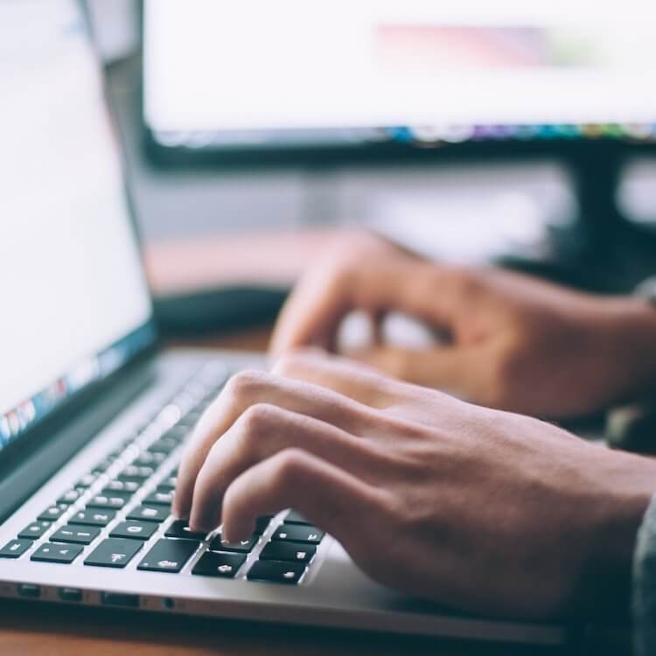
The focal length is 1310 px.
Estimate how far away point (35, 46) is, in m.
0.556
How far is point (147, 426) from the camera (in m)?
0.551
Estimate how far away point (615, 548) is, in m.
0.398
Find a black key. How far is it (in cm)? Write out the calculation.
Location: (169, 555)
Opposite edges: (136, 568), (199, 543)
Span in the image = sqrt((199 - 136)**2 + (568 - 543)**2) = 68 px
True span ~ 2.2 cm
Distance from the camera = focal length * true span / span in the image = 1310 * 2.2 / 68 = 42.4 cm
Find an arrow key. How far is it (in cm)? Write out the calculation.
Location: (114, 553)
Opposite edges: (84, 561), (143, 545)
Span in the image = sqrt((143 - 84)**2 + (561 - 545)**2) = 61 px
True span ~ 2.0 cm
Distance from the camera = focal length * true span / span in the image = 1310 * 2.0 / 61 = 43.0 cm
